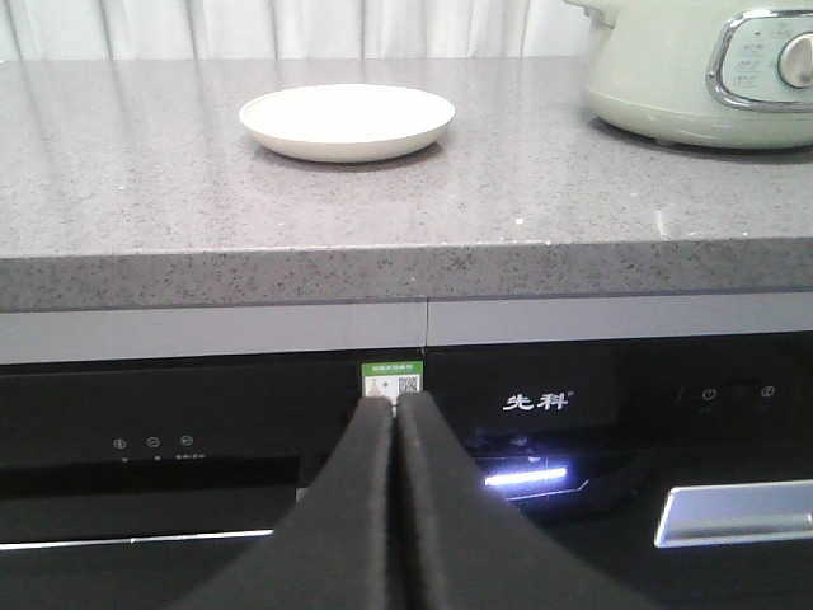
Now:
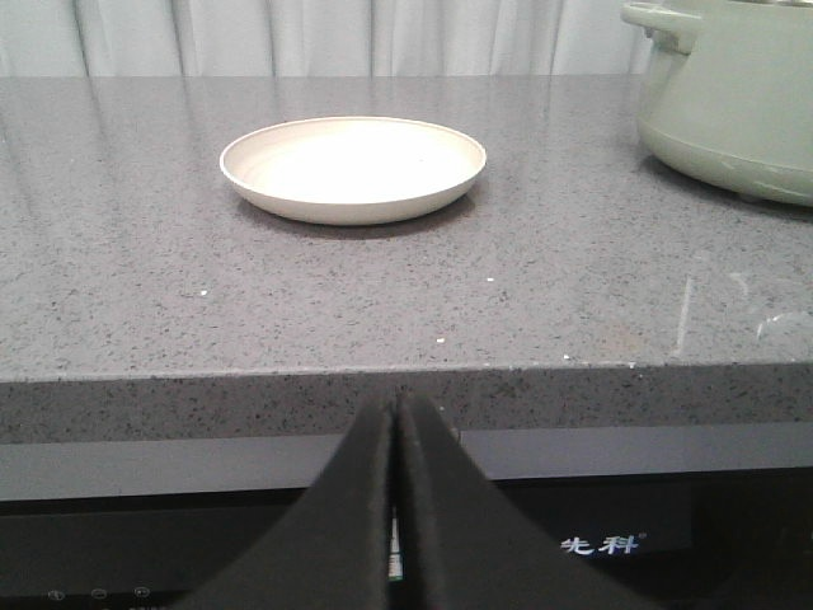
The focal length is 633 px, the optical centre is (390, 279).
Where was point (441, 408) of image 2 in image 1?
[412, 278]
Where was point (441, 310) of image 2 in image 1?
[414, 214]
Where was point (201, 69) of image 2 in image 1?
[212, 54]
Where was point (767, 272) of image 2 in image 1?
[663, 189]
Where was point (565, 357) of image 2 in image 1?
[501, 239]
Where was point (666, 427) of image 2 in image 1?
[579, 296]
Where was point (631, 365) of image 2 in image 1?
[548, 243]
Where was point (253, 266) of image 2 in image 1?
[270, 189]
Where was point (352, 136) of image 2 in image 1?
[346, 101]
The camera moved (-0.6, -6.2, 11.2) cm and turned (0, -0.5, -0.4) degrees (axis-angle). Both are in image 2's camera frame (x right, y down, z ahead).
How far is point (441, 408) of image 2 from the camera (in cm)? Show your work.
In image 1: (412, 278)
Lens distortion: small
Without the rotation = (412, 278) rotated by (0, 0.5, 0.4) degrees = (418, 278)
Disparity in y = 278 − 408 = -130 px
Pixels from centre = 278 − 279 = -1 px
Depth = (focal length × move down − pixels from centre × move ahead) ÷ disparity = (633 × (-6.2) − (-1) × 11.2) ÷ (-130) = (-3924.6 − (-11.2)) ÷ (-130) = -3913.4 ÷ (-130) = 30.1 cm
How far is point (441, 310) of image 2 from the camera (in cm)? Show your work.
In image 1: (414, 214)
Lens distortion: small
Without the rotation = (414, 214) rotated by (0, 0.5, 0.4) degrees = (420, 214)
Disparity in y = 214 − 310 = -96 px
Pixels from centre = 214 − 279 = -65 px
Depth = (focal length × move down − pixels from centre × move ahead) ÷ disparity = (633 × (-6.2) − (-65) × 11.2) ÷ (-96) = (-3924.6 − (-728)) ÷ (-96) = -3196.6 ÷ (-96) = 33.3 cm
